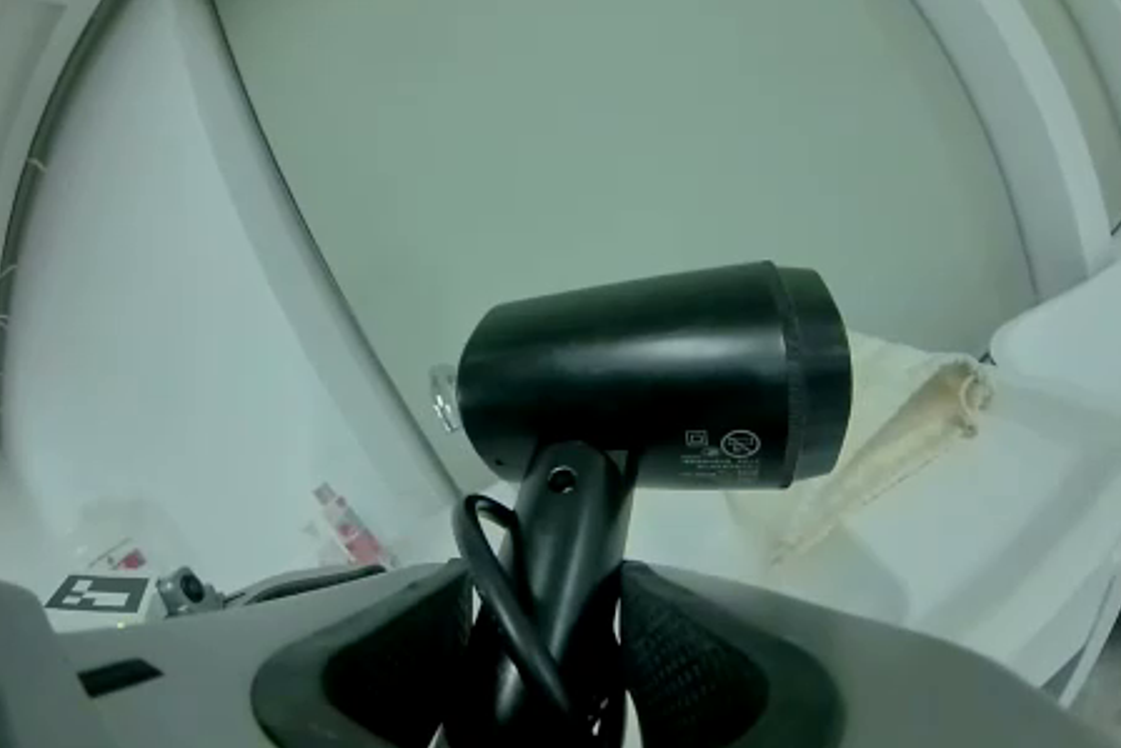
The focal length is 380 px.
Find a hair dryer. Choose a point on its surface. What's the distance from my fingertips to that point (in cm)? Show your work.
Where the fingertips would meet: pixel (518, 551), depth ~ 10.7 cm
Hair dryer: pixel (651, 379), depth ~ 11.4 cm
Ahead = object depth - fingertip depth = 11.4 - 10.7 = 0.7 cm
Right of the fingertips ~ 4.1 cm
Down from the fingertips ~ -5.2 cm
Straight-line distance = sqrt(ahead**2 + right**2 + down**2) = sqrt(0.7**2 + 4.1**2 + (-5.2)**2) = 6.7 cm
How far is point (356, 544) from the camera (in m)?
0.588
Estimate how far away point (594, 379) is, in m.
0.118
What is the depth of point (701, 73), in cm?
57.6
